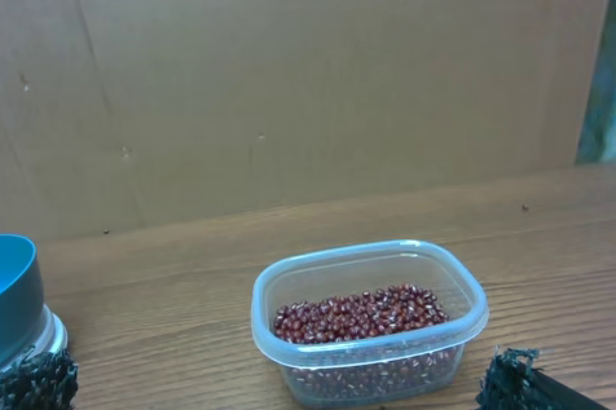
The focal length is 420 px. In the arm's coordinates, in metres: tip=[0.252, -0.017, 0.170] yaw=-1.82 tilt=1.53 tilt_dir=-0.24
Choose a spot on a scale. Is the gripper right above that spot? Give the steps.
Scale: pixel (56, 334)
Where the gripper would land: below the picture
Error right in the picture ≈ -0.230 m
Error up in the picture ≈ 0.222 m
Picture right, in the arm's axes = (cos(yaw), sin(yaw)) = (cos(-1.82), sin(-1.82)) = (-0.247, -0.969)
Picture up, in the arm's axes = (-sin(yaw), cos(yaw)) = (0.969, -0.247)
Move = error right × picture right + error up × picture up = -0.230 × (-0.247, -0.969) + 0.222 × (0.969, -0.247) = (0.272, 0.168) m
New position = tip + move = (0.252, -0.017) + (0.272, 0.168) = (0.524, 0.151) m
Distance to move = √(0.272² + 0.168²) = 0.320 m
Lined up (within 0.02 m)? 0.320 ≥ 0.02, so no
